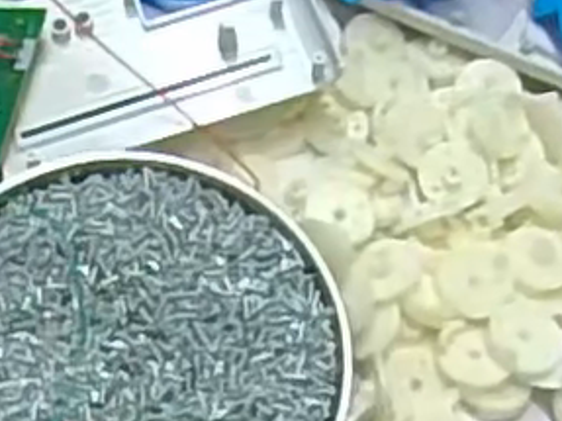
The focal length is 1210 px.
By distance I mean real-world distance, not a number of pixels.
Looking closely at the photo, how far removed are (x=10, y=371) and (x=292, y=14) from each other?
0.157m

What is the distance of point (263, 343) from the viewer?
37.5 cm

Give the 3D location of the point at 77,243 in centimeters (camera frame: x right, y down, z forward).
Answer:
(-6.6, 1.1, 38.8)

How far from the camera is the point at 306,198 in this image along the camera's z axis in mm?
409

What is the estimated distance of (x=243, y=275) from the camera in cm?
38.5

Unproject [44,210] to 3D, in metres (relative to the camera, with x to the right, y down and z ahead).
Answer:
(-0.077, 0.000, 0.390)

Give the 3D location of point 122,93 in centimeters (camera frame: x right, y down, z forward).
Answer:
(-5.4, -4.0, 41.1)

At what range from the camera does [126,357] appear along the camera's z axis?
14.92 inches

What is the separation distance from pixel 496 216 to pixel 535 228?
0.013 m

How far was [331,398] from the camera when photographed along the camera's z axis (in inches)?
14.38

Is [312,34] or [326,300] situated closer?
[326,300]

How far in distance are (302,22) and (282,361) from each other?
123mm

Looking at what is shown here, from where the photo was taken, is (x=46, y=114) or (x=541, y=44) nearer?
(x=46, y=114)

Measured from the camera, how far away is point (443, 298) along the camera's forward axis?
1.290ft

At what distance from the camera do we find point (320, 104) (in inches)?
17.21

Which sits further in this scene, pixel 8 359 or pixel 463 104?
pixel 463 104

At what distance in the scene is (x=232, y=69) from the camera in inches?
16.45

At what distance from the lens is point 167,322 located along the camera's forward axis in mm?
382

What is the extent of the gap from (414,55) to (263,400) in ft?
0.505

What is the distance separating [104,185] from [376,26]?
131 mm

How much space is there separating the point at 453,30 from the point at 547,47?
0.034m
